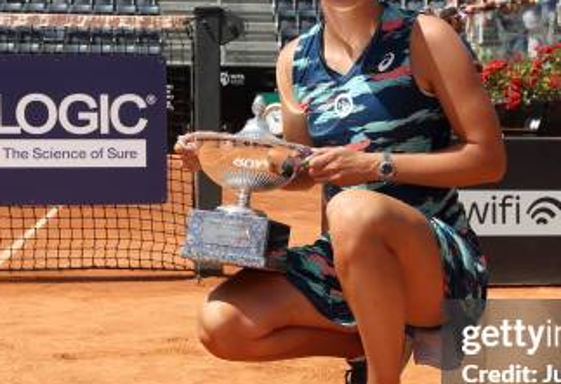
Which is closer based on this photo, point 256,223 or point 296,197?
point 256,223

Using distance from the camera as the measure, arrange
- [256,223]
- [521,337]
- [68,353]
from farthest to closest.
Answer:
[68,353], [521,337], [256,223]

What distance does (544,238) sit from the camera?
7294mm

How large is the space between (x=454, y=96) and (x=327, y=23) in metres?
0.55

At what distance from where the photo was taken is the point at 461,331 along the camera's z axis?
12.5 feet

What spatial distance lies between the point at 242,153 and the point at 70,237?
7.90 meters

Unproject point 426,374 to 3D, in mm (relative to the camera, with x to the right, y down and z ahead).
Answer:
(617, 772, 4845)

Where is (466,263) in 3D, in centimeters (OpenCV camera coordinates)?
(60, 23, 372)

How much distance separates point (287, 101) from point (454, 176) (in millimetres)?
726

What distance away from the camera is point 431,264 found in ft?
11.5

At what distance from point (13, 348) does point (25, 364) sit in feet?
1.30

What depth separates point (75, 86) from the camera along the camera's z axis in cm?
783

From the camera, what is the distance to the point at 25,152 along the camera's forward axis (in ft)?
25.6

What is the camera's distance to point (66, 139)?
25.7ft

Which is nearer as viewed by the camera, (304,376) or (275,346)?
(275,346)

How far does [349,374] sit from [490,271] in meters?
3.39

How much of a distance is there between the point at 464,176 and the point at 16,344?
2849mm

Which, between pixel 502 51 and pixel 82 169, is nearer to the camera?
pixel 82 169

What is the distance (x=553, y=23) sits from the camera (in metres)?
13.9

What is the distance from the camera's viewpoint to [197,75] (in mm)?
7724

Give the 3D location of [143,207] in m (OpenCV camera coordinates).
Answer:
(-1.69, 0.20, 14.43)

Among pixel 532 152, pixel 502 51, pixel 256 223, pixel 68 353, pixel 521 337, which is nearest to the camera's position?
pixel 256 223

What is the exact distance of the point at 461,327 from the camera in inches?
150
